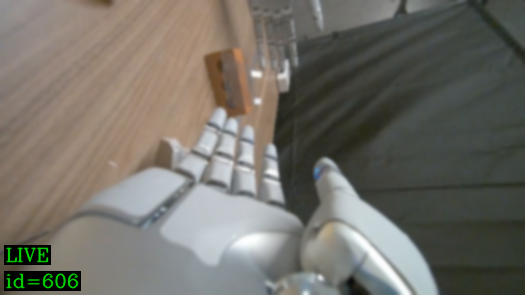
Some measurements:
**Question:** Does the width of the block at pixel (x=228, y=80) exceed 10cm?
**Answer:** No

